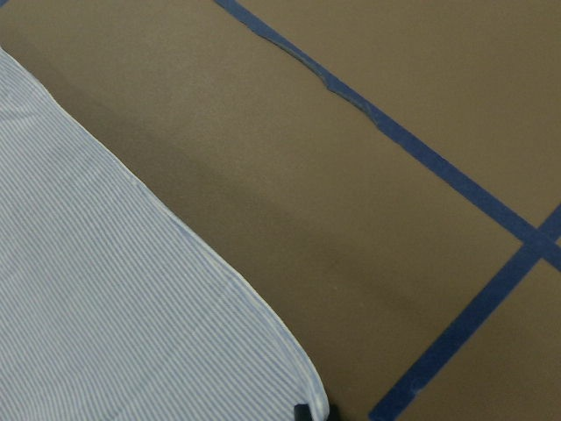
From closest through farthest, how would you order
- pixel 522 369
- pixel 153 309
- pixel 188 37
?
1. pixel 522 369
2. pixel 153 309
3. pixel 188 37

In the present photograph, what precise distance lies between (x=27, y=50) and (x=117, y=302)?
0.690 ft

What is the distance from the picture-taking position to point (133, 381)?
0.20 m

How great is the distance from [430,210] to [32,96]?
270 mm

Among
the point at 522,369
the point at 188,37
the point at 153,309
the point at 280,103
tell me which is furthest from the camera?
the point at 188,37

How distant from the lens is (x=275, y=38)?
0.26 m

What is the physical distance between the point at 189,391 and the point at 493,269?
0.16 metres

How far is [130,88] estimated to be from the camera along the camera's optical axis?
0.892 ft

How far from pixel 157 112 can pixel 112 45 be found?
0.232 ft

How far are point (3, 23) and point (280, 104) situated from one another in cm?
23.8

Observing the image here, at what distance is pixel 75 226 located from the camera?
0.782 feet

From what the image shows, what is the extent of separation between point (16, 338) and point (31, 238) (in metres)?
0.06

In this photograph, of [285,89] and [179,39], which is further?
[179,39]

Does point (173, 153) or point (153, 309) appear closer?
point (153, 309)

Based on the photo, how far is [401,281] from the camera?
8.08 inches

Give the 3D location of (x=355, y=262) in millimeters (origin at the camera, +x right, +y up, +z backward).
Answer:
(39, -28, -212)

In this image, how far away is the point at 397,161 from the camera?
0.23 metres

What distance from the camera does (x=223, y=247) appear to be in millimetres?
226

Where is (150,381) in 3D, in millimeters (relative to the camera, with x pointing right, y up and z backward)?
(-65, -86, -202)

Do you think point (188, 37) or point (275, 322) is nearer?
point (275, 322)

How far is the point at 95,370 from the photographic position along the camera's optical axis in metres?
0.21

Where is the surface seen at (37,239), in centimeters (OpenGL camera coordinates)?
(-14.5, -1.8, -24.0)

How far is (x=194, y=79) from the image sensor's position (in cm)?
26.5
